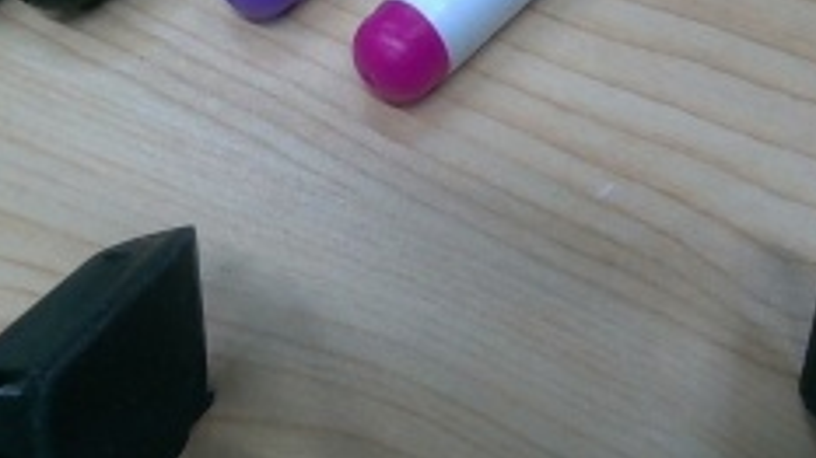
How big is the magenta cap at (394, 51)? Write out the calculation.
Physical span ≈ 1.4 cm
Edge pixels: (365, 22), (432, 89)
Span in the image = sqrt((432 - 365)^2 + (89 - 22)^2) = 95 px
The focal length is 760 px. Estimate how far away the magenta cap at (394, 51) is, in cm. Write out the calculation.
Distance from the camera = focal length * physical span / span in the image = 760 * 1.4 / 95 = 11.2 cm
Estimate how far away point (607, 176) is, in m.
0.117
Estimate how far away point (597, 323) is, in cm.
10.6
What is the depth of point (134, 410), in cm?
7.3
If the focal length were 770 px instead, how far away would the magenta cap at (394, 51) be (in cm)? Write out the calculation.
Distance from the camera = focal length * physical span / span in the image = 770 * 1.4 / 95 = 11.3 cm
